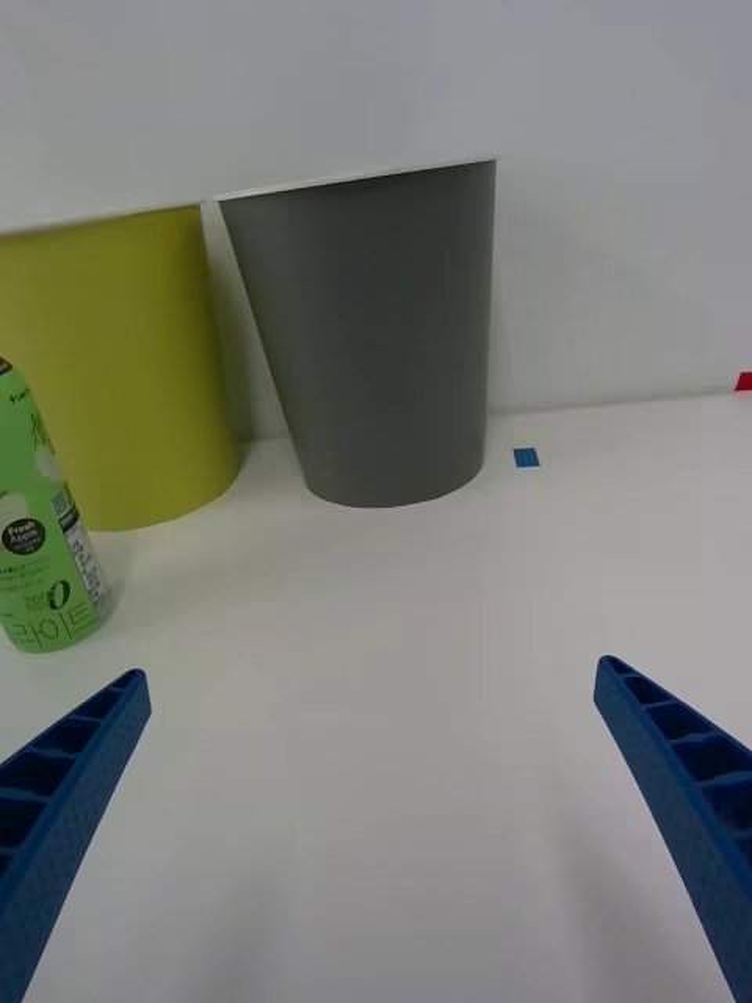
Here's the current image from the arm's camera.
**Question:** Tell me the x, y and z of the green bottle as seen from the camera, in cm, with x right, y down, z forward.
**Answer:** [-18.4, 1.8, 33.6]

